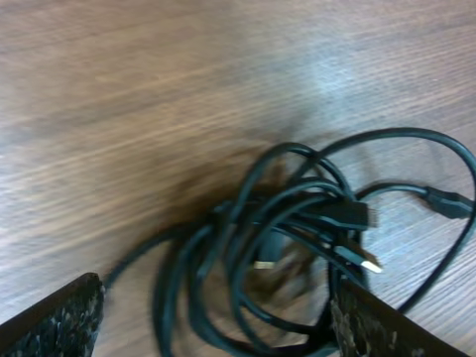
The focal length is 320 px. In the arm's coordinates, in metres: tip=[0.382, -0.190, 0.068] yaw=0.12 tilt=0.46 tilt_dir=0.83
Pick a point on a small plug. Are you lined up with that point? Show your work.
Small plug: pixel (450, 203)
Where the gripper would land: (166, 219)
Offset right in the image ~ 0.205 m
Offset up in the image ~ -0.005 m (as if seen from straight overhead; perspective puts the point's pixel above the landing spot)
Image right, in the arm's axes = (cos(yaw), sin(yaw)) = (cos(0.12), sin(0.12)) = (0.993, 0.120)
Image up, in the arm's axes = (-sin(yaw), cos(yaw)) = (-0.120, 0.993)
Move = offset right * image right + offset up * image up = 0.205 * (0.993, 0.120) + (-0.005) * (-0.120, 0.993) = (0.204, 0.020) m
Goal = tip + move = (0.382, -0.190) + (0.204, 0.020) = (0.586, -0.170) m
Distance to move = sqrt(0.204**2 + 0.020**2) = 0.205 m
Lined up (within 0.02 m)? 0.205 >= 0.02, so no
